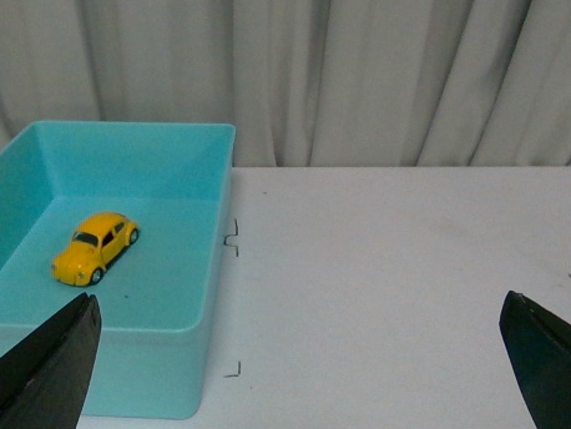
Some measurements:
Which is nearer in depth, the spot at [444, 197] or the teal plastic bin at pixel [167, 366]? the teal plastic bin at pixel [167, 366]
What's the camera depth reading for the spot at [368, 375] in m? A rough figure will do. about 0.41 m
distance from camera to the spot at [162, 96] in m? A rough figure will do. about 0.59 m
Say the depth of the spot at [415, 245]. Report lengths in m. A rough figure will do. about 0.56 m
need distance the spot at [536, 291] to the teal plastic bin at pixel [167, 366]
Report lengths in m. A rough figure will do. about 0.38 m
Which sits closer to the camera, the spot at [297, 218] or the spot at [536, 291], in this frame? the spot at [536, 291]
